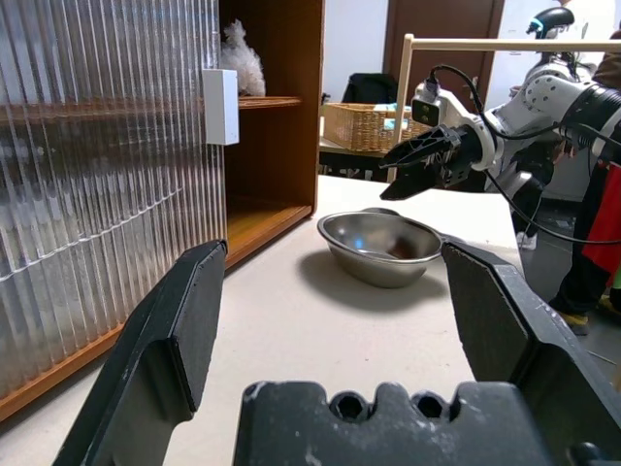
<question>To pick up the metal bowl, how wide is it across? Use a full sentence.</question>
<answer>In reality, the metal bowl is 127 millimeters wide.</answer>
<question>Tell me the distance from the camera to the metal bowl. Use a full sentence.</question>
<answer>From where the picture was taken, the metal bowl is about 452 millimeters away.</answer>
